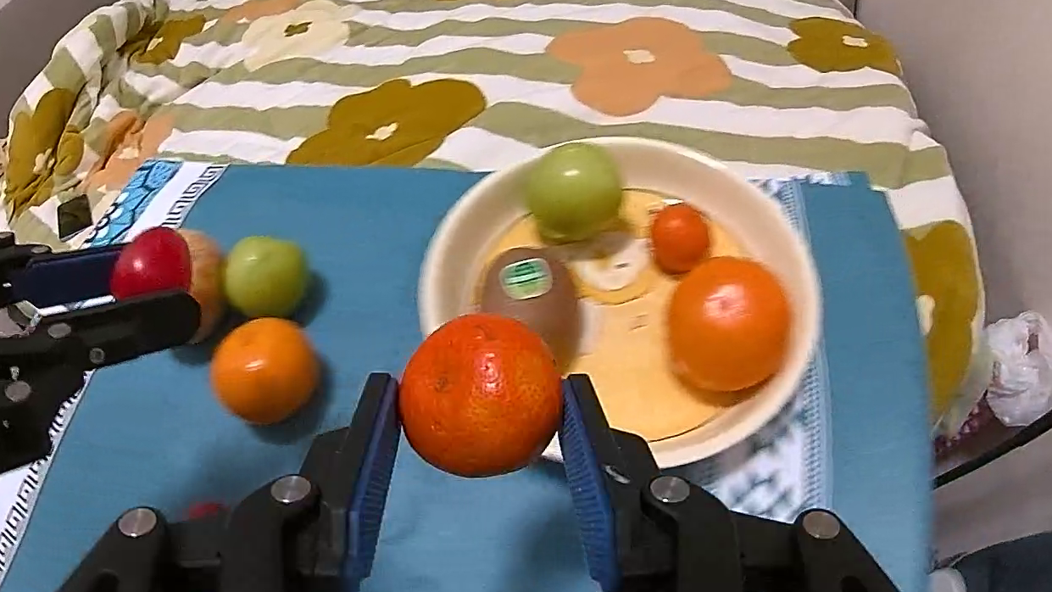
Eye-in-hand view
The side of the image the tangerine must move toward to reach the cream plate at (770, 235) is the right.
The horizontal direction the cream plate at (770, 235) must move in the image to reach the kiwi is left.
the tangerine is the destination; in depth from the camera, the cream plate at (770, 235) goes closer
the small orange fruit at (680, 237) is the destination; in depth from the camera, the tangerine goes farther
For the tangerine versus the cream plate at (770, 235) in the camera frame, the vertical direction is down.
